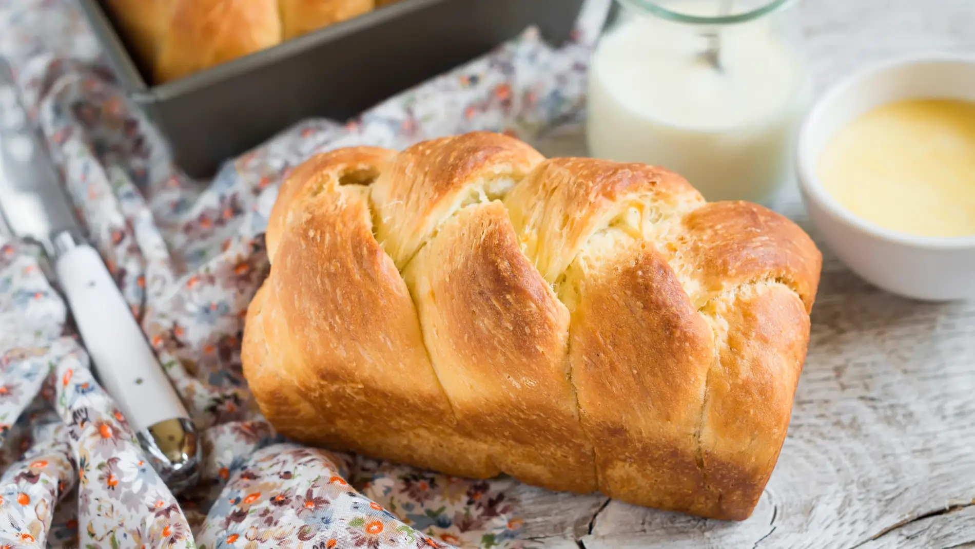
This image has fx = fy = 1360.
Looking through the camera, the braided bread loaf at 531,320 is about 44.8 cm away.
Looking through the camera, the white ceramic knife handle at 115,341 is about 53.1 cm away.
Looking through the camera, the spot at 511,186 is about 48.8 cm away.
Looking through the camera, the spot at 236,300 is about 54.6 cm away.
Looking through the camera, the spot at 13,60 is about 65.2 cm away.
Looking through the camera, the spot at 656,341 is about 44.3 cm away.
